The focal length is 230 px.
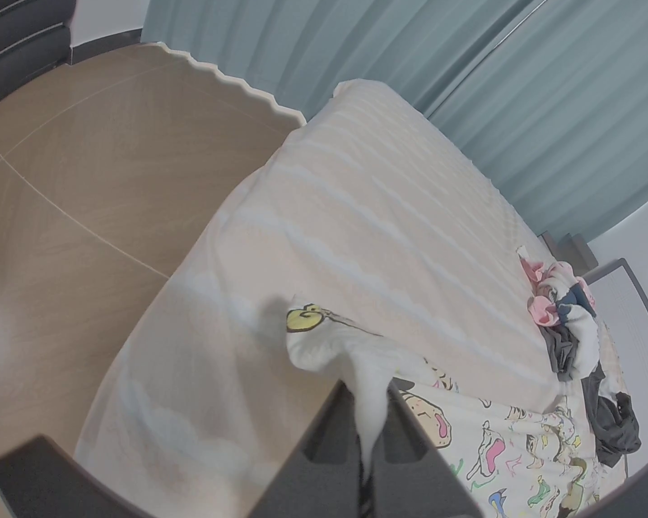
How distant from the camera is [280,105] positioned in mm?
1112

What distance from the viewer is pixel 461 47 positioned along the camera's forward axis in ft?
2.177

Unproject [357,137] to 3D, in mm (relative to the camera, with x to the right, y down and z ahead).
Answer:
(50, -196, 347)

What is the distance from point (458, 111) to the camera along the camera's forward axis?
0.876 metres

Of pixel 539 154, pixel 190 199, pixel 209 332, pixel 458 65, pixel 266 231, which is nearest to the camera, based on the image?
pixel 209 332

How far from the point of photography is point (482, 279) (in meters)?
0.313

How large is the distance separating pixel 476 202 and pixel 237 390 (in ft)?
2.069

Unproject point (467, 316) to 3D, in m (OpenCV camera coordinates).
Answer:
(0.169, 0.071, 0.242)

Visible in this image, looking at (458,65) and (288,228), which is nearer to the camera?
(288,228)

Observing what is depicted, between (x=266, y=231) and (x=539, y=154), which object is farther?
(x=539, y=154)

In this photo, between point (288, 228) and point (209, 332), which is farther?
point (288, 228)

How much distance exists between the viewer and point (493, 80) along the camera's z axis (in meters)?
0.710

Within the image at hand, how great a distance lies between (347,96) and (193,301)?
55.8 centimetres

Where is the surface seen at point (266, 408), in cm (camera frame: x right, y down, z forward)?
(-3.3, 8.0, 11.4)

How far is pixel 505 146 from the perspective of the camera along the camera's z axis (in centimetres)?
92.2

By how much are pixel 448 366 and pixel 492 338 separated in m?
0.115

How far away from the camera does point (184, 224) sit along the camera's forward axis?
0.584 m

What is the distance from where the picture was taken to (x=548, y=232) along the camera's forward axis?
4.087 feet

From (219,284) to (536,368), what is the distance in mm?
453

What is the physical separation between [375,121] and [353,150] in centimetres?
19.1

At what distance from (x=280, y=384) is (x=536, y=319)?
0.507m

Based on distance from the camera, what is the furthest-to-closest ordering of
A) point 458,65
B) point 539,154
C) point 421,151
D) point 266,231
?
1. point 539,154
2. point 458,65
3. point 421,151
4. point 266,231

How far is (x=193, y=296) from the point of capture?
5.49 inches
